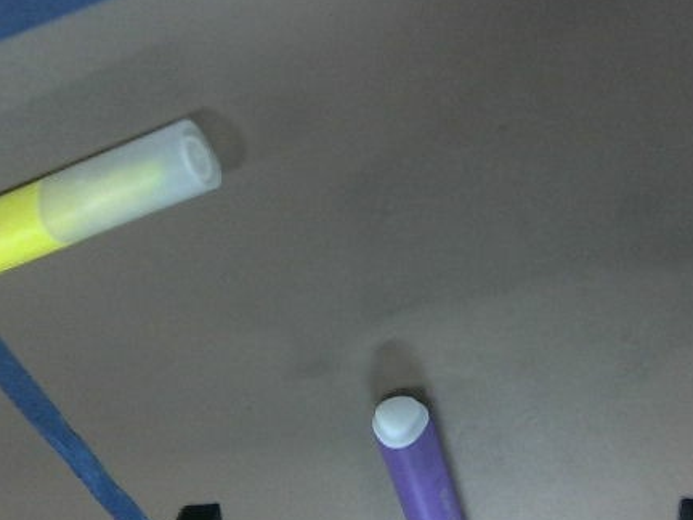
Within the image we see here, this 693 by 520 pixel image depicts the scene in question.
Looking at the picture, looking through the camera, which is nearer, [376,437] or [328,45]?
[328,45]

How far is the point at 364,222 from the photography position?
17.3 centimetres

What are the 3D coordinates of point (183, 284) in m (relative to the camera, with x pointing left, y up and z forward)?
(0.040, -0.006, 0.185)

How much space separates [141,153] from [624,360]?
130 mm

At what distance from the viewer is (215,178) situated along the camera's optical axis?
16.2cm

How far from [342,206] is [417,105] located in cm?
3.0

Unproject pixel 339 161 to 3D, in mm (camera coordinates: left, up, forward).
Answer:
(2, 22, 165)

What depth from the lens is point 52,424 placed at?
213 mm

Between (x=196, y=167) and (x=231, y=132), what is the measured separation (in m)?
0.013

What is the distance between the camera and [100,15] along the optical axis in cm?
15.0

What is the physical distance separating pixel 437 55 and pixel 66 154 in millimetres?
84

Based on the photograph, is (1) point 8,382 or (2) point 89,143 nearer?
(2) point 89,143

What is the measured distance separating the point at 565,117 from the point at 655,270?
1.87 inches

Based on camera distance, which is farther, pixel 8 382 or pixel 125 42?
pixel 8 382

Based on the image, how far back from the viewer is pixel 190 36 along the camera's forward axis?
0.497 ft

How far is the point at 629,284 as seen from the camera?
7.04 inches

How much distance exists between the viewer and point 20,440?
217mm

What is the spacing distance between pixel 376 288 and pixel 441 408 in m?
0.044

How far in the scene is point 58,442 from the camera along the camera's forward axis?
8.52 inches

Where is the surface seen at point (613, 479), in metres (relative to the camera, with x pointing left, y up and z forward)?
(-0.079, -0.065, 0.216)

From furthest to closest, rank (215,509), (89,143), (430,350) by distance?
(430,350)
(89,143)
(215,509)

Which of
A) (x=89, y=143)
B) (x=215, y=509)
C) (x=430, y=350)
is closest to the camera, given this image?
(x=215, y=509)

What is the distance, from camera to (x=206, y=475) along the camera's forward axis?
0.222 m
